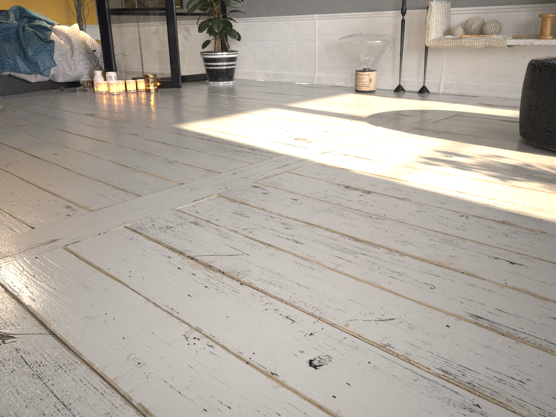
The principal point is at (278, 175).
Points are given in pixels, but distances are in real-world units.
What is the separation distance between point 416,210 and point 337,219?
22cm

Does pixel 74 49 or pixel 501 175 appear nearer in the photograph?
pixel 501 175

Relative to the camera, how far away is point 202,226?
3.99 feet

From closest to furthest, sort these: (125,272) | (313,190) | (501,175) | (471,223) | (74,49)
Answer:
(125,272)
(471,223)
(313,190)
(501,175)
(74,49)

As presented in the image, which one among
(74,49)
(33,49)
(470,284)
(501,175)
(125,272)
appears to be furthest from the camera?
(74,49)

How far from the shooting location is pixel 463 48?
3.41m

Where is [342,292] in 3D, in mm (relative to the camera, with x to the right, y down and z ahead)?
(120, 218, 898)

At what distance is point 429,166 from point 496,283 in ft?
2.70

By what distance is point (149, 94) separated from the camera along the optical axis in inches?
151

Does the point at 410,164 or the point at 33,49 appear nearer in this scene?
the point at 410,164

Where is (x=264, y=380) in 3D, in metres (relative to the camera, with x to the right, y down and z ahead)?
(-0.02, 0.29, 0.67)

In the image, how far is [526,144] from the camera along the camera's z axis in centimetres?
198

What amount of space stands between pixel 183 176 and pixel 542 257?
1.10 metres

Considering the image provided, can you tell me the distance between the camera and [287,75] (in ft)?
14.9

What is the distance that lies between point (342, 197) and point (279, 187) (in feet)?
0.69

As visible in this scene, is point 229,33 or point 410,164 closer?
point 410,164

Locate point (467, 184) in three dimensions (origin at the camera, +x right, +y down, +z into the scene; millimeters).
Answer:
(591, 27, 1500)

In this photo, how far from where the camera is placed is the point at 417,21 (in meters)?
3.60

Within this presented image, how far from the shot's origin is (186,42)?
4.65 metres

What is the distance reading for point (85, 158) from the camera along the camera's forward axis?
191 cm

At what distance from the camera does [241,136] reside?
2252 millimetres

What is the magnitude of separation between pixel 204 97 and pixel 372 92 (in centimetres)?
128

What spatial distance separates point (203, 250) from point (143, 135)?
1379 mm
